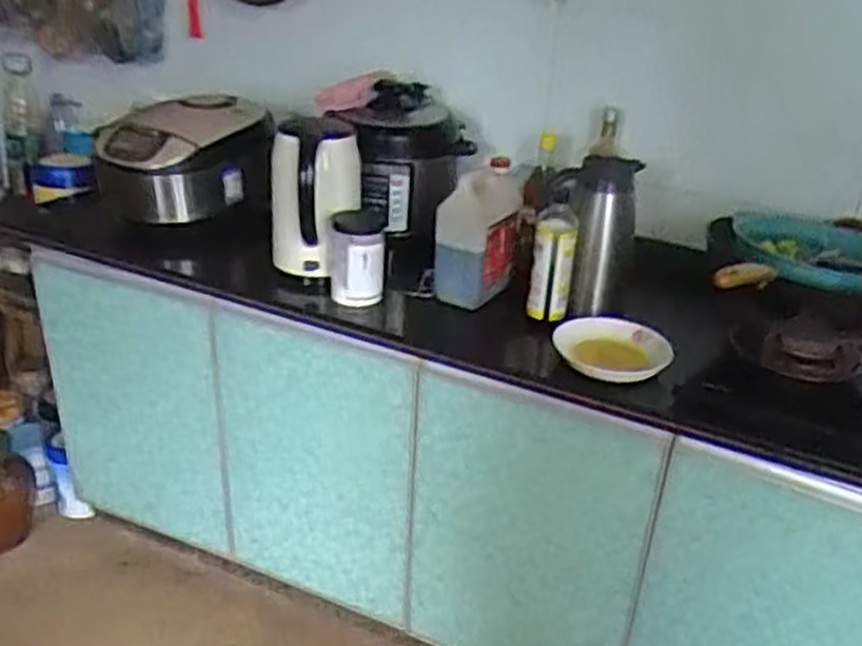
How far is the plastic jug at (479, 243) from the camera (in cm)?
136.6
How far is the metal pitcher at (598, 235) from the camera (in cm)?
134.1
